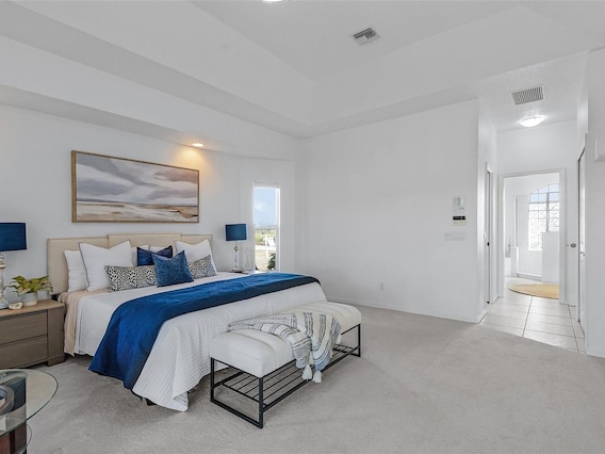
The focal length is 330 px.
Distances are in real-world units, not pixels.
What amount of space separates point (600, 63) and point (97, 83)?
4.99 metres

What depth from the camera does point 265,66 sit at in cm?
416

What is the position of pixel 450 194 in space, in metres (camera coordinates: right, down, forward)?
(2.04, -0.45, 4.56)

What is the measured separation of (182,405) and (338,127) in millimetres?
4453

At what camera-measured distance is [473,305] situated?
435cm

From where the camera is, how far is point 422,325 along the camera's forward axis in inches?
167

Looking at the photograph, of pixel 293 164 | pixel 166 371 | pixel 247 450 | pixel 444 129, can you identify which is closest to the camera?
pixel 247 450

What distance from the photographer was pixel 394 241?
508 centimetres

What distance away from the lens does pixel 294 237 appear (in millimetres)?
6180

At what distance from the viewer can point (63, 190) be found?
3743 mm

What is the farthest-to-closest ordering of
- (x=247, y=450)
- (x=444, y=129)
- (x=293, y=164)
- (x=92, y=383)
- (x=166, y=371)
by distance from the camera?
(x=293, y=164)
(x=444, y=129)
(x=92, y=383)
(x=166, y=371)
(x=247, y=450)

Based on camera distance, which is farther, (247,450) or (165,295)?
(165,295)

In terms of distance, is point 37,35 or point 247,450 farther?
point 37,35

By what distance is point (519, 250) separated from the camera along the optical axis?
348 inches

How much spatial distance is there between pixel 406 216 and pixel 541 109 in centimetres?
240

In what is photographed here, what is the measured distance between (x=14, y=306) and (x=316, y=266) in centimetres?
415

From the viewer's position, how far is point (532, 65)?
3.39m

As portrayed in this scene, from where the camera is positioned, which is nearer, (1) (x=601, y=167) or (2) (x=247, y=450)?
(2) (x=247, y=450)

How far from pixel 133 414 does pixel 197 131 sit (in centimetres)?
327

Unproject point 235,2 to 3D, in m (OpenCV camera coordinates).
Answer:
(-0.63, -2.14, 3.19)

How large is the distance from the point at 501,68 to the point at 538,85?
2.48ft

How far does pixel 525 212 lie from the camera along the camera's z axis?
9.01 meters

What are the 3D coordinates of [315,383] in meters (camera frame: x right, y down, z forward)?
(0.11, 1.27, 2.72)
